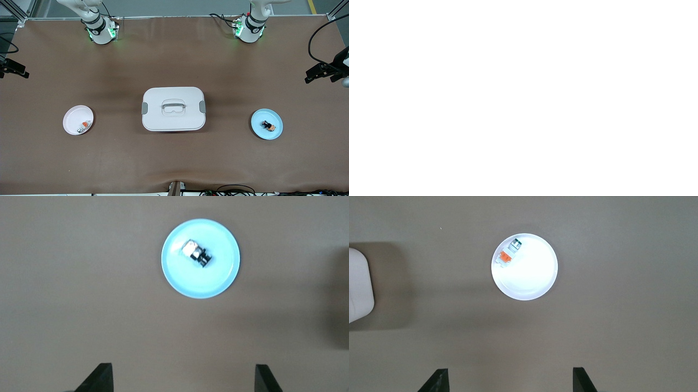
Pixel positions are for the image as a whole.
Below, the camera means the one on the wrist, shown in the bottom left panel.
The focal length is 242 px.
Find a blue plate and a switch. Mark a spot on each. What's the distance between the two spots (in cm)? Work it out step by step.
Blue plate: pixel (219, 274), depth ≈ 58.5 cm
Switch: pixel (196, 253), depth ≈ 56.8 cm
Difference in the image plane ≈ 7.2 cm
Depth difference = 58.5 − 56.8 = 1.7 cm
Straight-line distance = √(difference in the image plane² + depth difference²) = √(7.2² + 1.7²) = 7.4 cm
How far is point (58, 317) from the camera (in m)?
0.62
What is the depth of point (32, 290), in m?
0.61
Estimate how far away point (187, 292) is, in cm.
58.6
